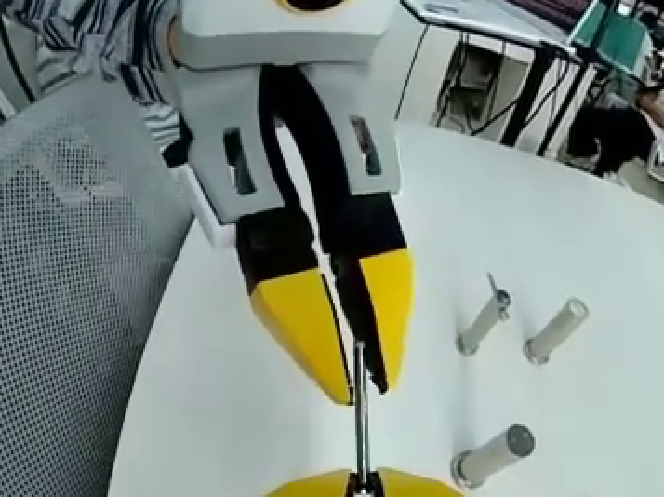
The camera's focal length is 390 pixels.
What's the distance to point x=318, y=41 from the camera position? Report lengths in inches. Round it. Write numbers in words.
five inches

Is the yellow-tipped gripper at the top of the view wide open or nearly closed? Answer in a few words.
Nearly closed

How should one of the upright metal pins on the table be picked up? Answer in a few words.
Grip its sides and lift

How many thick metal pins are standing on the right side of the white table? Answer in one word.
Three

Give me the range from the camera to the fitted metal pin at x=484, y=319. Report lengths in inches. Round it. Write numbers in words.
ten inches

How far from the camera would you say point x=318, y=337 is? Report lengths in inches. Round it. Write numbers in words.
five inches

